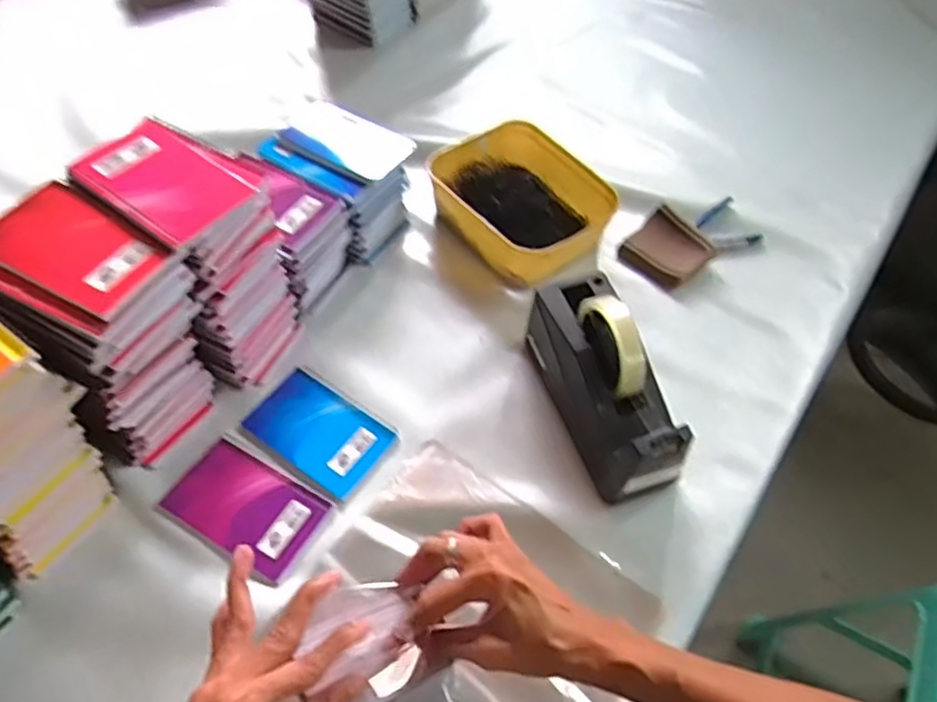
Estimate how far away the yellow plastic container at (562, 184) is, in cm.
78.4
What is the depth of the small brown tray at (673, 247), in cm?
76.8
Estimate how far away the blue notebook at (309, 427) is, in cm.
62.8
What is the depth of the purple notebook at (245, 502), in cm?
58.2
